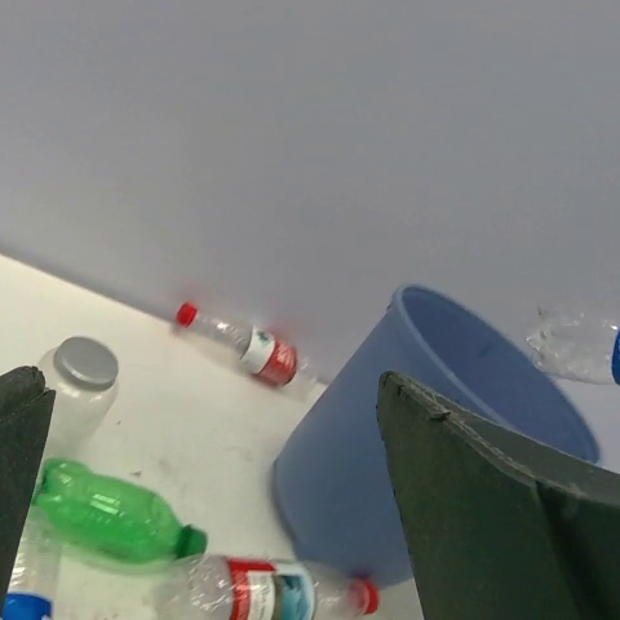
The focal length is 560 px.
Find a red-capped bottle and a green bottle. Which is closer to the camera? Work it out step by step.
Red-capped bottle: at (247, 341), depth: about 80.0 cm
Green bottle: at (103, 516), depth: about 45.6 cm
Depths: 45.6 < 80.0
Answer: green bottle
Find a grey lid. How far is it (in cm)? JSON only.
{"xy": [78, 380], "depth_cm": 44.6}
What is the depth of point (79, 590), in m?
0.448
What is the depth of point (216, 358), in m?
0.802
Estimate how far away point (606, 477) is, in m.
0.079
